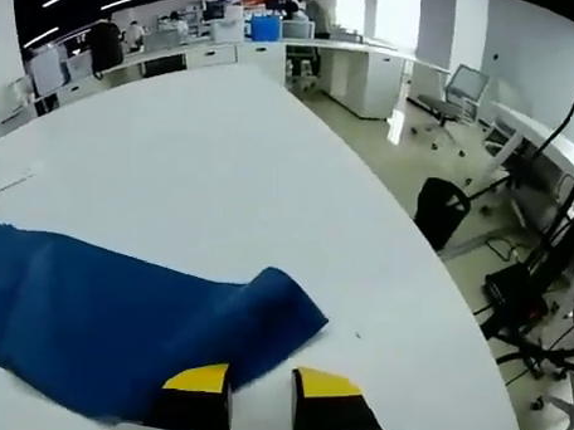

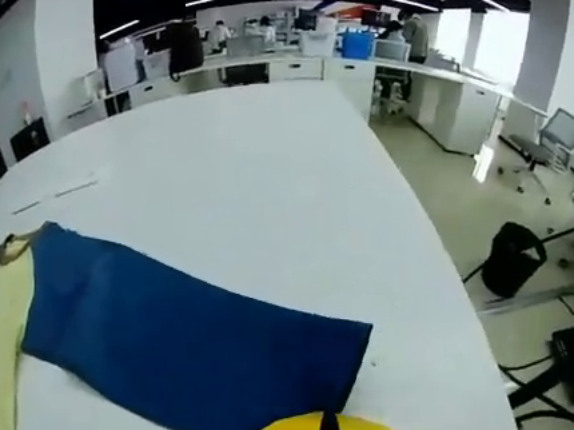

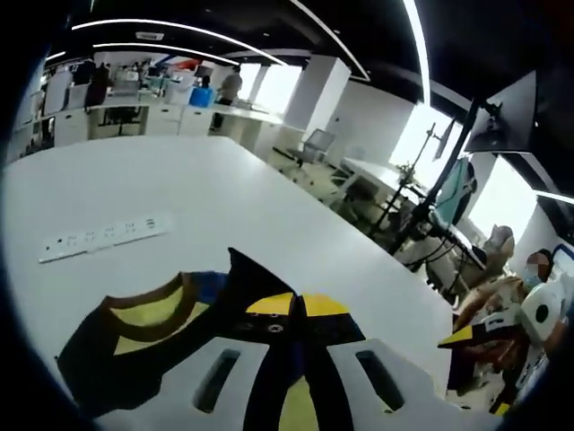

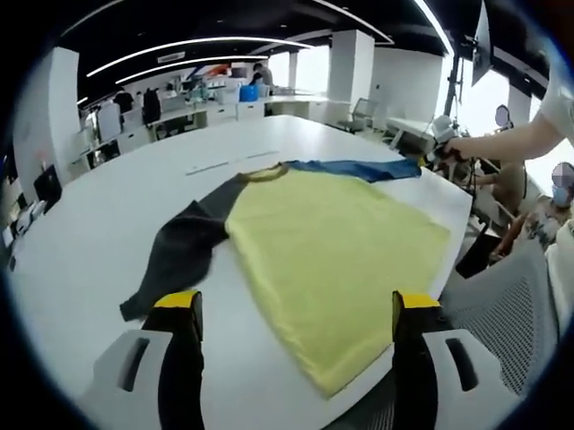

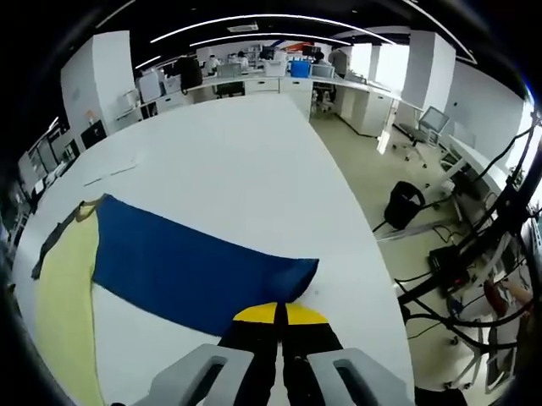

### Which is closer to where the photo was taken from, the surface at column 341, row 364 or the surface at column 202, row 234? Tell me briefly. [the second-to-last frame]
The surface at column 341, row 364.

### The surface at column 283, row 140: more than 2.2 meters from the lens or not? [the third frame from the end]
Yes

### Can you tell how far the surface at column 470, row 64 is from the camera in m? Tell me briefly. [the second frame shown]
I'd estimate 3.87 meters.

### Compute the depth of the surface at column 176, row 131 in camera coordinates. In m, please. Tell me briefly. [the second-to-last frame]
I'd say 2.62 meters.

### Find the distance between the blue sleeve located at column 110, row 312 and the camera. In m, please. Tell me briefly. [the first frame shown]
0.14 meters or so.

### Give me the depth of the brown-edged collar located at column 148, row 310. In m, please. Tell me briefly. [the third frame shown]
Around 0.15 meters.

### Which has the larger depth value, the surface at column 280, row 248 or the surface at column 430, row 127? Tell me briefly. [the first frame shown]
I'd go with the surface at column 430, row 127.

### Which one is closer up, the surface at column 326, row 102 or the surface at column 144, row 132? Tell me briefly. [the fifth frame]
The surface at column 144, row 132 sits closer.

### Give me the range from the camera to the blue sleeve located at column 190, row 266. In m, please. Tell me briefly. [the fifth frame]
Close to 0.16 meters.

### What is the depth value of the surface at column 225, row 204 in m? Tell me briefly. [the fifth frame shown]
Maybe 0.23 meters.

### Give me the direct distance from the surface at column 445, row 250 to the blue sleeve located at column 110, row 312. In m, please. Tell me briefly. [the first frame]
I'd say 1.58 meters.

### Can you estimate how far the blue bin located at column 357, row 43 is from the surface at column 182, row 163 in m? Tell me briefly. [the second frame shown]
The distance is about 2.25 meters.

